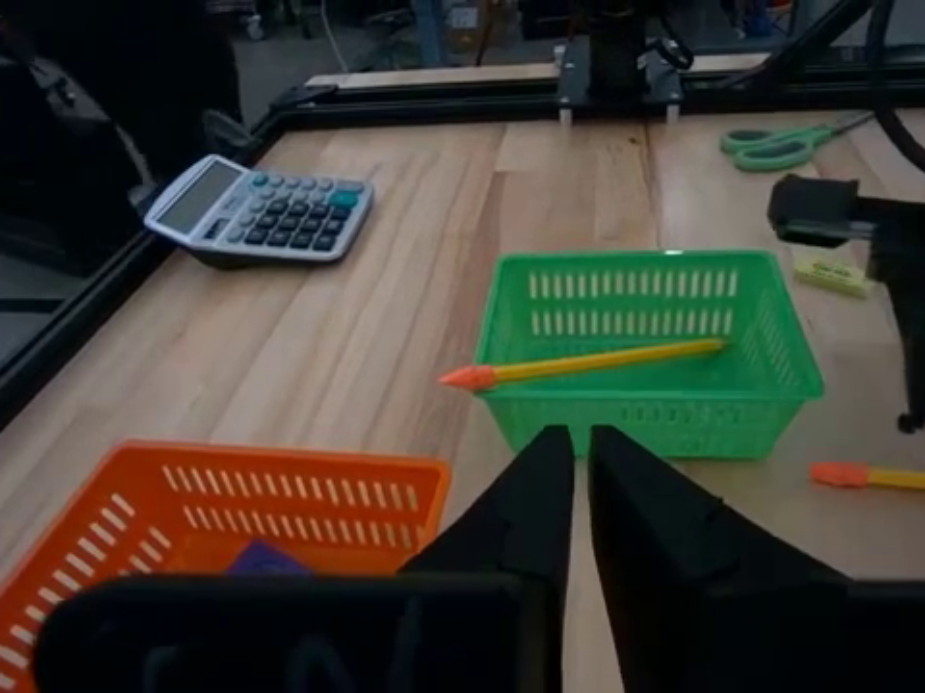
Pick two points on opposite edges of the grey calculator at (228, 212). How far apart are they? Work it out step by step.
Actual size ≈ 15.1 cm
Endpoints: (157, 201), (355, 234)
Apparent size = sqrt((355 - 157)^2 + (234 - 201)^2) = 201 px
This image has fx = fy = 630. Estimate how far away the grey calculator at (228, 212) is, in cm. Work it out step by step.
Depth = focal length * actual size / apparent size = 630 * 15.1 / 201 = 47.3 cm
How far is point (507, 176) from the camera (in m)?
0.558
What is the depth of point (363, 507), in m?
0.264
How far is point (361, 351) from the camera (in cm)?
39.1
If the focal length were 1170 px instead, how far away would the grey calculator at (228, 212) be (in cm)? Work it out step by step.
Depth = focal length * actual size / apparent size = 1170 * 15.1 / 201 = 87.9 cm
